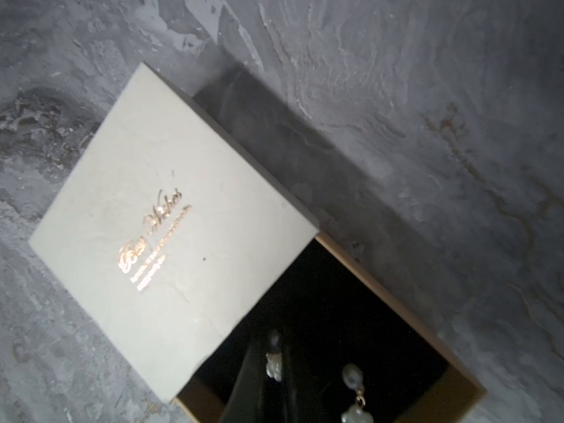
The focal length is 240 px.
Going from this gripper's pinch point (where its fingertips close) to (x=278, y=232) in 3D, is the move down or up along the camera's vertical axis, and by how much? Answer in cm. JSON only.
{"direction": "up", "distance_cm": 4.2}

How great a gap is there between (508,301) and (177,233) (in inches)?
5.70

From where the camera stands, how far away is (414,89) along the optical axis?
109 millimetres

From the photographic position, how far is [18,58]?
139 millimetres

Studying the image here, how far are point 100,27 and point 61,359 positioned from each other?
187 mm

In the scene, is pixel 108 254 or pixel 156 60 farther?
pixel 156 60

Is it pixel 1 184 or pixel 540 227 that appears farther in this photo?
pixel 1 184

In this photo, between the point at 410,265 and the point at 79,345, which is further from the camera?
the point at 79,345

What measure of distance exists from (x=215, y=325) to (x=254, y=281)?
0.074 ft

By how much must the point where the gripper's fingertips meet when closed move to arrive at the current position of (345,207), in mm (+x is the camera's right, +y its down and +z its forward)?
(32, -51, 19)

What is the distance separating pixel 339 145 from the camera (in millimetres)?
114

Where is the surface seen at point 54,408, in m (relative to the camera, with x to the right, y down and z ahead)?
(-0.143, 0.116, 0.147)

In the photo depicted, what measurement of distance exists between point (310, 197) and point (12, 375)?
0.721 feet

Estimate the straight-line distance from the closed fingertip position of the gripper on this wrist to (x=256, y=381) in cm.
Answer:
3.7

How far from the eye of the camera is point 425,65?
108 mm

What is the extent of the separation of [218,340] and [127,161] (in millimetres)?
74

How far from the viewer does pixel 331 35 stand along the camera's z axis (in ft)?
0.369

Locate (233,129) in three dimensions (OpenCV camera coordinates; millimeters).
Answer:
(-25, -40, 121)

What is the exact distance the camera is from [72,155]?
13.6cm

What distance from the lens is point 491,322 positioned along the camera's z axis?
10.9 cm

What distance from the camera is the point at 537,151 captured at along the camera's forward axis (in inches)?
4.07

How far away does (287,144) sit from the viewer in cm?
11.8

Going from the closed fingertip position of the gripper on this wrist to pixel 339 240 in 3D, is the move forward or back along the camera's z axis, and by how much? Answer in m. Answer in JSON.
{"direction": "forward", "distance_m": 0.020}

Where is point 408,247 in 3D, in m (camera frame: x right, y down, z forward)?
(0.059, 0.015, 0.112)

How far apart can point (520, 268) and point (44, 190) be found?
254 millimetres
